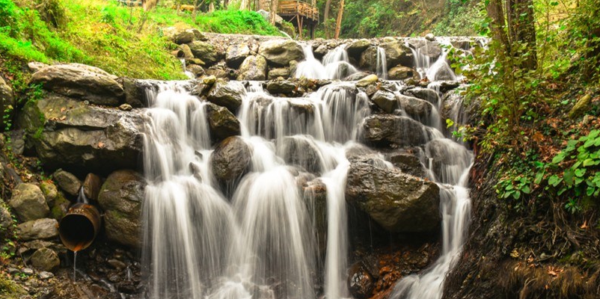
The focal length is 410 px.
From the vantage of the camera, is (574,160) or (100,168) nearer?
(574,160)

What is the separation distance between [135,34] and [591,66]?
41.2 ft

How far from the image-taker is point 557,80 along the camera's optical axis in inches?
232

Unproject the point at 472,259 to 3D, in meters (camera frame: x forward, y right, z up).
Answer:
(5.28, 2.21, -1.42)

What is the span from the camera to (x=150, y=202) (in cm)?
699

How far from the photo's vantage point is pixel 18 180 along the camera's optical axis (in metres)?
6.69

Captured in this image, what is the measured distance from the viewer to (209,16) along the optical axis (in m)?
23.8

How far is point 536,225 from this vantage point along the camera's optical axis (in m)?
4.59

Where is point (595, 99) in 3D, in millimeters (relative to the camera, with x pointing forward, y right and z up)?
(4910, 3514, 590)

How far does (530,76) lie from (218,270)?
558cm

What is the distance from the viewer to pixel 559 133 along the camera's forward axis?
503 cm

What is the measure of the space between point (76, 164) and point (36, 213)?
1172 millimetres

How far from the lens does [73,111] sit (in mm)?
7425

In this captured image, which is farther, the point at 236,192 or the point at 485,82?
the point at 236,192

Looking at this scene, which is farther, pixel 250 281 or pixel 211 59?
pixel 211 59

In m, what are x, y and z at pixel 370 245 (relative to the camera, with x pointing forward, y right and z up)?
(7.09, 1.22, -1.66)

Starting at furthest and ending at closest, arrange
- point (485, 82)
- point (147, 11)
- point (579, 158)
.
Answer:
1. point (147, 11)
2. point (485, 82)
3. point (579, 158)

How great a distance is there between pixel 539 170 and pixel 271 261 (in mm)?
4302

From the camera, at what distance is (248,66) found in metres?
16.1

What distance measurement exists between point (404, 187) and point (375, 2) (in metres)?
29.1

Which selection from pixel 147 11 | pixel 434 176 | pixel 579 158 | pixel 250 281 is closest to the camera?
pixel 579 158

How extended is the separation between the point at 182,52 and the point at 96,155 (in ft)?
31.5

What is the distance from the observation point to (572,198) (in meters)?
4.31
